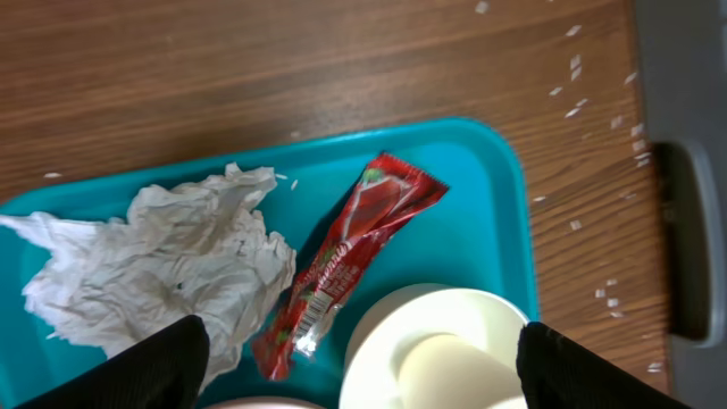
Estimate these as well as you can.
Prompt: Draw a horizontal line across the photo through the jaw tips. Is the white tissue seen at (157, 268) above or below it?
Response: Above

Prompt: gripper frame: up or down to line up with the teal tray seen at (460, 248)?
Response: down

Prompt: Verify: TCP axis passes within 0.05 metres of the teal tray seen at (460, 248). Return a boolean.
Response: False

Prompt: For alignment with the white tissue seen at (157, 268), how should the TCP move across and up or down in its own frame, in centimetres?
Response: left by 11.0, down by 4.4

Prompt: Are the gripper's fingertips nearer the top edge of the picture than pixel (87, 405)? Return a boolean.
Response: True

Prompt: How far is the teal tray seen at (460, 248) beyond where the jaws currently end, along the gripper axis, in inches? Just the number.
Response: 5.3

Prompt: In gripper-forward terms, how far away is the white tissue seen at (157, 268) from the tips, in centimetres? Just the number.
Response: 9.0

